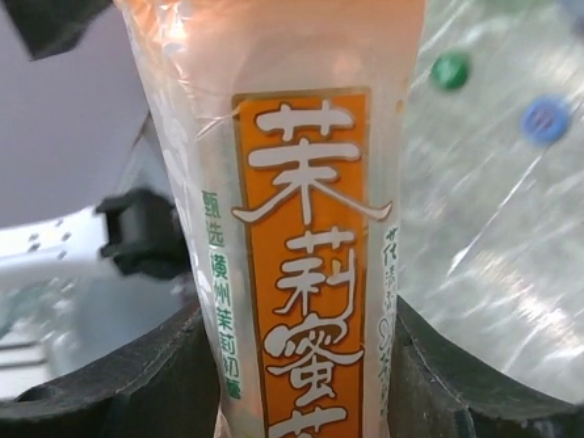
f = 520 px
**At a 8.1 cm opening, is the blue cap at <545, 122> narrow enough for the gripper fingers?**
yes

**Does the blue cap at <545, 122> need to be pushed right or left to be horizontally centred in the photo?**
left

